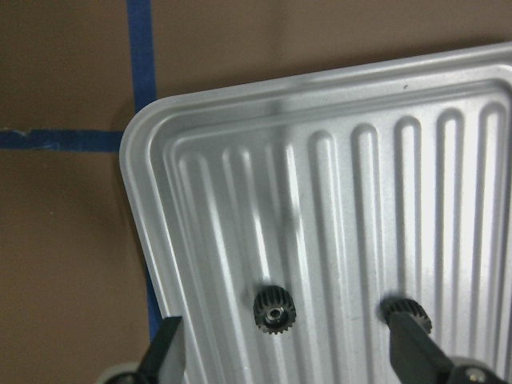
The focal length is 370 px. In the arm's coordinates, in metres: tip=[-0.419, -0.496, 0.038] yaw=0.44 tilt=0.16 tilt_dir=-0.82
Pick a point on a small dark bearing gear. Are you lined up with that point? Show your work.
Small dark bearing gear: at (273, 307)
Spot straight below the gripper: (277, 289)
Offset right in the picture: about -0.003 m
Offset up in the picture: about -0.008 m
Picture right, in the arm's axes = (cos(yaw), sin(yaw)) = (cos(0.44), sin(0.44)) = (0.905, 0.426)
Picture up, in the arm's axes = (-sin(yaw), cos(yaw)) = (-0.426, 0.905)
Move = offset right * picture right + offset up * picture up = -0.003 * (0.905, 0.426) + (-0.008) * (-0.426, 0.905) = (0.001, -0.009) m
New position = tip + move = (-0.419, -0.496) + (0.001, -0.009) = (-0.418, -0.505) m
Length of the move = sqrt(0.001^2 + (-0.009)^2) = 0.009 m
Lined up (within 0.02 m)? 0.009 < 0.02, so yes
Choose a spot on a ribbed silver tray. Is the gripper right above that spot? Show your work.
Ribbed silver tray: at (349, 187)
Spot straight below the gripper: (277, 289)
Offset right in the picture: about 0.035 m
Offset up in the picture: about 0.052 m
Picture right, in the arm's axes = (cos(yaw), sin(yaw)) = (cos(0.44), sin(0.44)) = (0.905, 0.426)
Picture up, in the arm's axes = (-sin(yaw), cos(yaw)) = (-0.426, 0.905)
Move = offset right * picture right + offset up * picture up = 0.035 * (0.905, 0.426) + 0.052 * (-0.426, 0.905) = (0.010, 0.062) m
New position = tip + move = (-0.419, -0.496) + (0.010, 0.062) = (-0.409, -0.434) m
Length of the move = sqrt(0.010^2 + 0.062^2) = 0.063 m
Lined up (within 0.02 m)? 0.063 >= 0.02, so no
